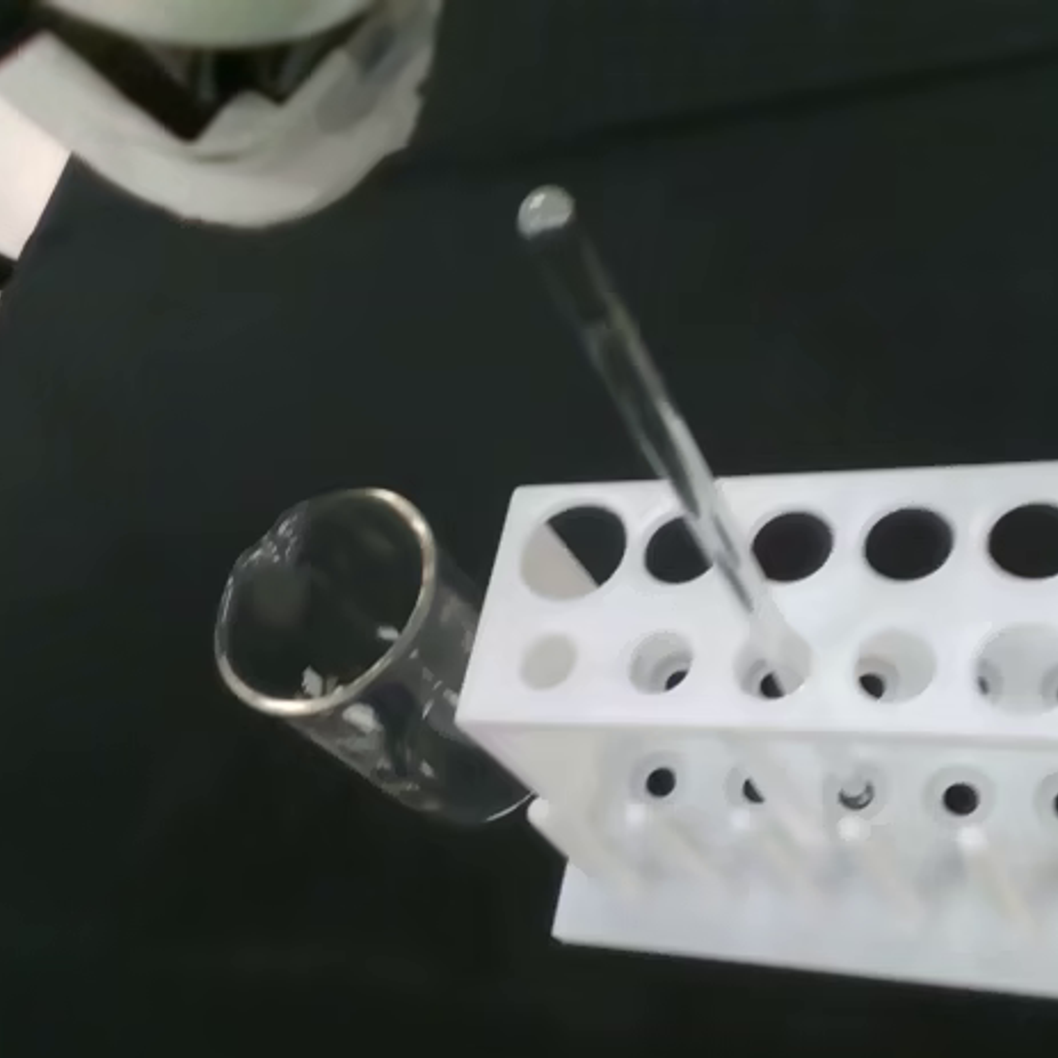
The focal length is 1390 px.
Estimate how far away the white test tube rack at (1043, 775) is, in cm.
35.8
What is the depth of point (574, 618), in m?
0.351
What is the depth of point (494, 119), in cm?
61.7
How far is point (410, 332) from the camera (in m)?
0.566
